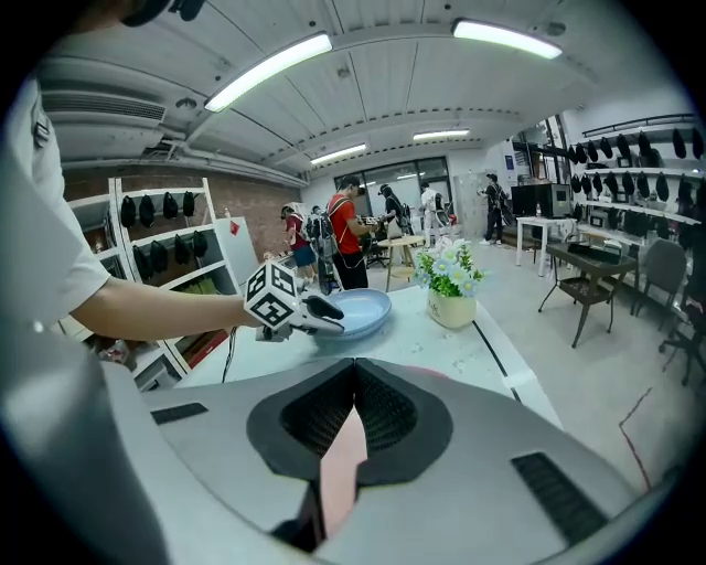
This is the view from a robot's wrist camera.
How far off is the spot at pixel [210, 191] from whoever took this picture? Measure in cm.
approximately 204.1 centimetres

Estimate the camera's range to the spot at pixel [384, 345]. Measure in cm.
approximately 35.5 centimetres

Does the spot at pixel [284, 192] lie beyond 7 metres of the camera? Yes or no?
no

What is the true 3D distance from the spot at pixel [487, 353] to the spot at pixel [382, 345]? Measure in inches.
approximately 8.6 inches

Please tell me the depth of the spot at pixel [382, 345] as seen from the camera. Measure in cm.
approximately 35.7 centimetres

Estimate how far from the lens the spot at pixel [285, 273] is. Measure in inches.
approximately 11.1 inches

